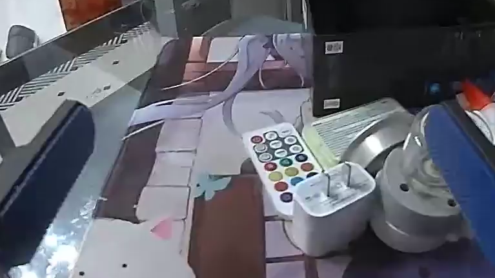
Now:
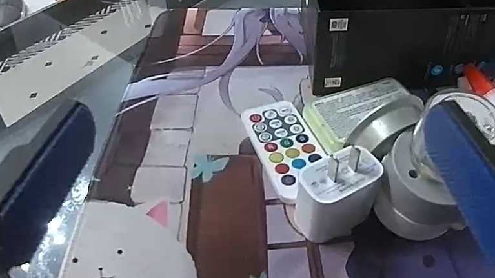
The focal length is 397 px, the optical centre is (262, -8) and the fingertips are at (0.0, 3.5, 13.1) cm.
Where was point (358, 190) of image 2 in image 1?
[350, 203]
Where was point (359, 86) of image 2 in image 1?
[358, 106]
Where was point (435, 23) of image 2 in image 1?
[430, 42]
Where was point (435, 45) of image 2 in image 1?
[431, 63]
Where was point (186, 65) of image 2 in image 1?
[191, 91]
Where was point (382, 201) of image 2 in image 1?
[377, 215]
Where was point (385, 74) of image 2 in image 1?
[383, 94]
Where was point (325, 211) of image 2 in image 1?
[319, 224]
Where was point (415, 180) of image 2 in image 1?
[407, 193]
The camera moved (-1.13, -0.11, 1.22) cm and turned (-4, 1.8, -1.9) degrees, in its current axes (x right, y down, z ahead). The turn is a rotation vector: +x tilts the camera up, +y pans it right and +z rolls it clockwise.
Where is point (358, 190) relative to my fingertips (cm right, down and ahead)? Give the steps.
Same point in image 1: (350, 203)
Lens distortion: noticeable, but triangulation still works here
Without the rotation = (350, 203) rotated by (4, -1.8, 1.9) degrees = (328, 170)
Disparity in x = 328 − 358 = -30 px
Pixels from centre = 328 − 262 = 66 px
Depth = (focal length × move right − pixels from centre × move ahead) ÷ disparity = (397 × (-1.13) − 66 × 1.22) ÷ (-30) = (-448.61 − 80.52) ÷ (-30) = -529.13 ÷ (-30) = 17.6 cm
Right of the camera ≈ 4.8 cm
Down from the camera ≈ 9.8 cm
Offset = (right, down, depth) − fingertips = (4.8, 9.8, 17.6) − (0.0, 3.5, 13.1) = (4.8, 6.3, 4.5) cm
Would closing now pinch that exact spot? no
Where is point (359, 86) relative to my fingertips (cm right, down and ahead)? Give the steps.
Same point in image 1: (358, 106)
Lens distortion: small
Without the rotation = (358, 106) rotated by (4, -1.8, 1.9) degrees = (340, 79)
Disparity in x = 340 − 359 = -19 px
Pixels from centre = 340 − 262 = 78 px
Depth = (focal length × move right − pixels from centre × move ahead) ÷ disparity = (397 × (-1.13) − 78 × 1.22) ÷ (-19) = (-448.61 − 95.16) ÷ (-19) = -543.77 ÷ (-19) = 28.6 cm
Right of the camera ≈ 7.3 cm
Down from the camera ≈ 7.0 cm
Offset = (right, down, depth) − fingertips = (7.3, 7.0, 28.6) − (0.0, 3.5, 13.1) = (7.3, 3.5, 15.5) cm
Would closing now pinch that exact spot? no
